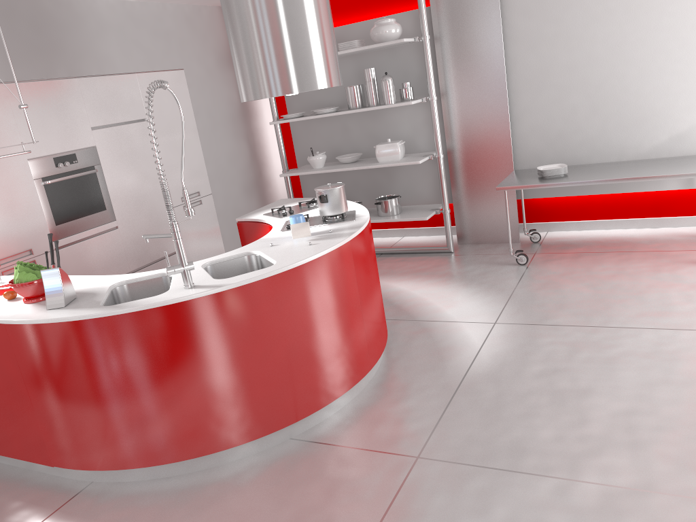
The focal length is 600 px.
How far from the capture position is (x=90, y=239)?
15.1ft

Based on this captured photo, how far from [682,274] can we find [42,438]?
4144mm

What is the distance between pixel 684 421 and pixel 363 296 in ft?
5.39

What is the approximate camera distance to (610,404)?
2.88m

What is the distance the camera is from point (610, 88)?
16.2ft

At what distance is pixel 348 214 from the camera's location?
12.3 feet

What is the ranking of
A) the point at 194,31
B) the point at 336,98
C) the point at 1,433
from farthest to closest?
the point at 336,98 → the point at 194,31 → the point at 1,433

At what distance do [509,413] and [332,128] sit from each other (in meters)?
3.96

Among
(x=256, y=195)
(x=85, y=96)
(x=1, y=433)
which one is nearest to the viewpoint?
(x=1, y=433)

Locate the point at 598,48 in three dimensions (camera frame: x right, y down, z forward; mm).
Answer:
(2032, -1724, 4891)

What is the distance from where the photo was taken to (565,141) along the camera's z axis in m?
5.23

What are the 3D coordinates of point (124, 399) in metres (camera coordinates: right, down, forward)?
(-1.02, 0.63, 2.73)

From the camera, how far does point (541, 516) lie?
88.8 inches

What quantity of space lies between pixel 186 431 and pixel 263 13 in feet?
7.39

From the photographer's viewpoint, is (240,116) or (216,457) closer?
(216,457)

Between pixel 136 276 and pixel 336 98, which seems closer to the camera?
pixel 136 276

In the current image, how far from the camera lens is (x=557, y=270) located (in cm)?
475

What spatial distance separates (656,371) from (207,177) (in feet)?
13.8

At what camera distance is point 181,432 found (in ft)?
9.17

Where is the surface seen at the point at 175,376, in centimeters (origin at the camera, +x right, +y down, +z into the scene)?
(-78, 52, 272)

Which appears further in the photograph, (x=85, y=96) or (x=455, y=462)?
(x=85, y=96)

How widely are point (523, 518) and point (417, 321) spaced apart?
2.06 meters

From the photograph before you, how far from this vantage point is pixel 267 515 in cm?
251
